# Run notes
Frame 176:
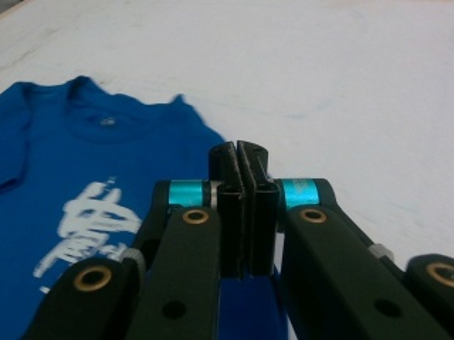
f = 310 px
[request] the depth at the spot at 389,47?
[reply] 28.0 cm
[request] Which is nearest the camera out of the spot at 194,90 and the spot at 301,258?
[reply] the spot at 301,258
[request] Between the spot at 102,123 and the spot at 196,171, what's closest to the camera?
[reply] the spot at 196,171
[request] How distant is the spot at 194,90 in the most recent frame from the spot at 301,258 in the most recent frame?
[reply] 24.1 cm
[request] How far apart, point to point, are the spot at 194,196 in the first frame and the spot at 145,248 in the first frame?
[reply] 2.2 cm
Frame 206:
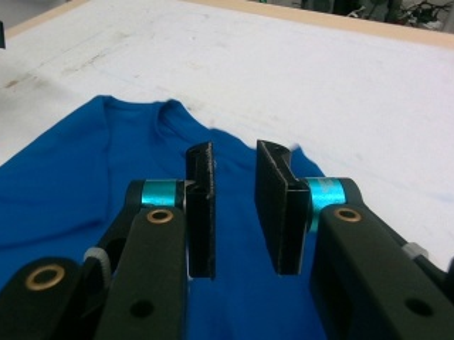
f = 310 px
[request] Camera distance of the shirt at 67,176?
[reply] 23.7 cm
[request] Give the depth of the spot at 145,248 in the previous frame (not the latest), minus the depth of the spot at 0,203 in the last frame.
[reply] -14.9 cm
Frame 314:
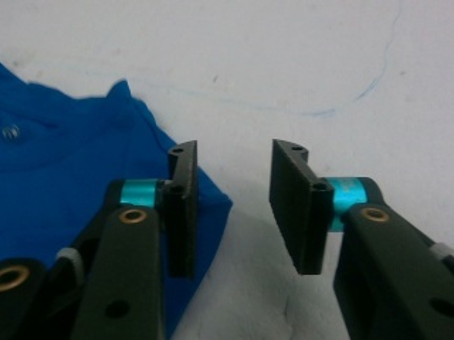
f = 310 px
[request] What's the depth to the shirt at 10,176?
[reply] 14.5 cm
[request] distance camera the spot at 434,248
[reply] 6.7 cm
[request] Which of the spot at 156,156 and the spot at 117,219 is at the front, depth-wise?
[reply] the spot at 117,219
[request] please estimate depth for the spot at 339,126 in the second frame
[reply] 26.3 cm
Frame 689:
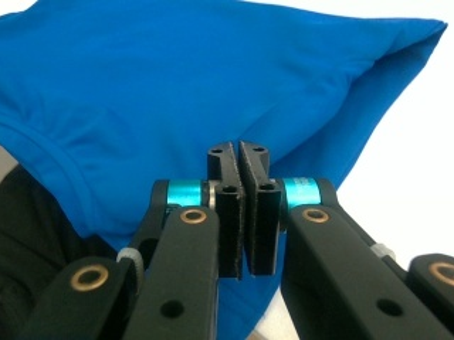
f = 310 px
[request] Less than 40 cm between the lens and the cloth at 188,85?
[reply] yes
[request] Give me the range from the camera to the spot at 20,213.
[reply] 35.6 cm
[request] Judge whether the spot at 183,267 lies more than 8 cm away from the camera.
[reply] no
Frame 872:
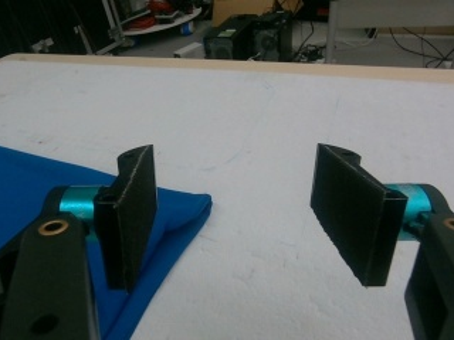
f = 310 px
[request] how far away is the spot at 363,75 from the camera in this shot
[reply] 36.9 cm
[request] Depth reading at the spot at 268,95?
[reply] 35.9 cm
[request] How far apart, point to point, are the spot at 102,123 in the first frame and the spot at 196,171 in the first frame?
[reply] 11.2 cm
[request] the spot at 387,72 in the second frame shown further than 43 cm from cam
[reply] no
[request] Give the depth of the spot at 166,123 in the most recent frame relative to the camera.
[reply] 33.8 cm
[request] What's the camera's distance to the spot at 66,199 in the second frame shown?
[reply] 22.2 cm
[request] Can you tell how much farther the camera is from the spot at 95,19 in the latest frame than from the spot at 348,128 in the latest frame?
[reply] 186.0 cm
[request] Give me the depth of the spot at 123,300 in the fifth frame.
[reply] 17.9 cm
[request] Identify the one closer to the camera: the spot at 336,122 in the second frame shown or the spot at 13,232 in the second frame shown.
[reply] the spot at 13,232 in the second frame shown
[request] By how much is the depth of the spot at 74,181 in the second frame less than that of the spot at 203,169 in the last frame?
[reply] 3.9 cm
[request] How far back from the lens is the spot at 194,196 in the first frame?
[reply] 8.9 cm
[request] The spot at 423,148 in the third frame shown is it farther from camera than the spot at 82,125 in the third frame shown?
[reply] no
